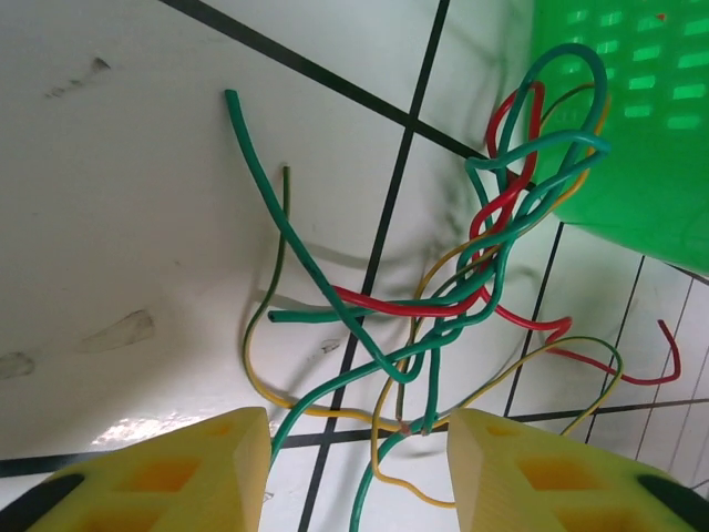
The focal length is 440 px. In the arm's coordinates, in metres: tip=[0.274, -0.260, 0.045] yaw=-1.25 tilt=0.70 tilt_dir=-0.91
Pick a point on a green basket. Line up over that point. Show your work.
Green basket: pixel (644, 200)
Going straight down, the gripper lands at: (278, 367)
Error right in the picture ≈ 0.094 m
Error up in the picture ≈ 0.045 m
Picture right, in the arm's axes = (cos(yaw), sin(yaw)) = (cos(-1.25), sin(-1.25)) = (0.315, -0.949)
Picture up, in the arm's axes = (-sin(yaw), cos(yaw)) = (0.949, 0.315)
Move = error right * picture right + error up * picture up = 0.094 * (0.315, -0.949) + 0.045 * (0.949, 0.315) = (0.072, -0.075) m
New position = tip + move = (0.274, -0.260) + (0.072, -0.075) = (0.346, -0.335) m
Length of the move = sqrt(0.072^2 + (-0.075)^2) = 0.104 m
Lined up before moving (within 0.02 m)? 0.104 >= 0.02, so no
